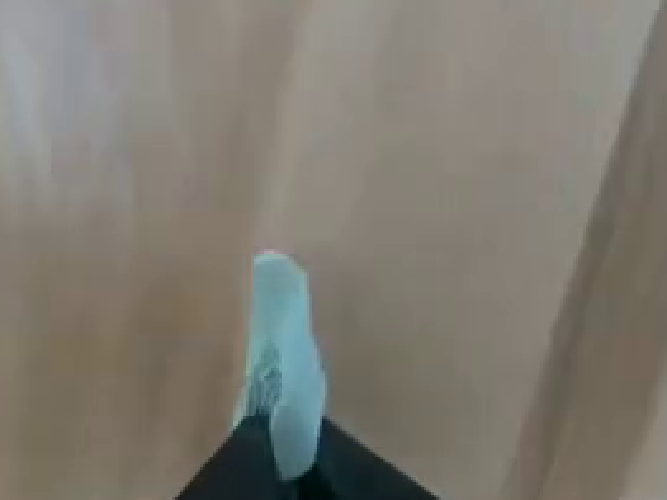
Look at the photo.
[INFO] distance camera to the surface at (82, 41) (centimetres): 11
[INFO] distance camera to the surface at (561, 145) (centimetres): 12
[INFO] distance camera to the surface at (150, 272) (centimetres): 12
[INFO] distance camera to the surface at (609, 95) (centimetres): 12
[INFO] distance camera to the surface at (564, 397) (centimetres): 12
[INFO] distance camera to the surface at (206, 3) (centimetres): 11
